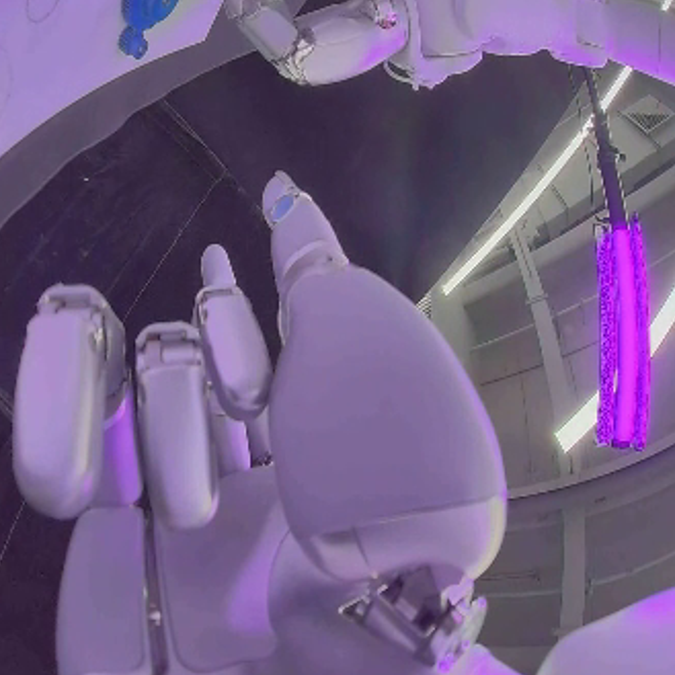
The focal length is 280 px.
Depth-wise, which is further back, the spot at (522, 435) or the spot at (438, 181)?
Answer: That would be the spot at (522, 435).
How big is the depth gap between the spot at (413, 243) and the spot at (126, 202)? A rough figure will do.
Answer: My estimate is 579 mm.
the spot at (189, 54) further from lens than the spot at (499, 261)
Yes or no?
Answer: No
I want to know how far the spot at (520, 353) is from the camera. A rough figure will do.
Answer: That's 2571 mm.
